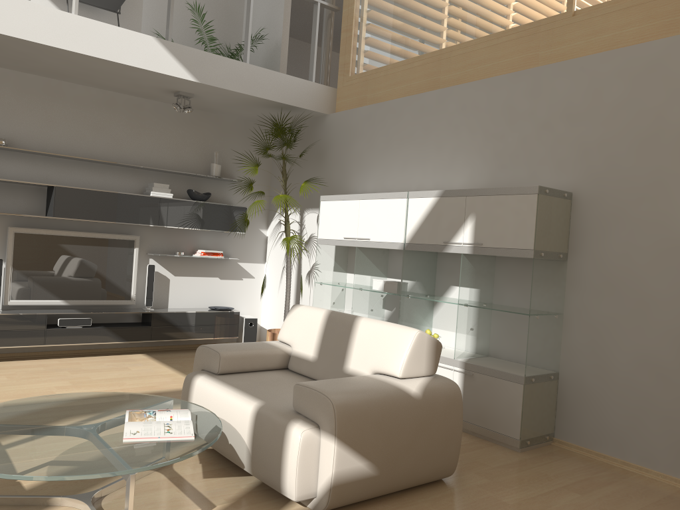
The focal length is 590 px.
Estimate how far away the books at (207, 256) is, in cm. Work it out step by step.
Opposite edges: (192, 255), (223, 256)
Physical span: about 36.1 cm
Apparent span = sqrt((223 - 192)^2 + (256 - 255)^2) = 31 px
Depth = focal length * physical span / apparent span = 590 * 36.1 / 31 = 687.1 cm
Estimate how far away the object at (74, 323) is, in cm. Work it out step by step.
Opposite edges: (57, 322), (92, 322)
Physical span: about 33.3 cm
Apparent span = 92 - 57 = 35 px
Depth = focal length * physical span / apparent span = 590 * 33.3 / 35 = 561.3 cm
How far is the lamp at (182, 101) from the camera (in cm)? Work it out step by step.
Opposite edges: (179, 92), (179, 112)
Physical span: about 19.9 cm
Apparent span = 112 - 92 = 20 px
Depth = focal length * physical span / apparent span = 590 * 19.9 / 20 = 587.0 cm
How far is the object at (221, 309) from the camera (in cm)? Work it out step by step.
Opposite edges: (208, 308), (233, 309)
Physical span: about 28.6 cm
Apparent span = sqrt((233 - 208)^2 + (309 - 308)^2) = 25 px
Depth = focal length * physical span / apparent span = 590 * 28.6 / 25 = 675.0 cm
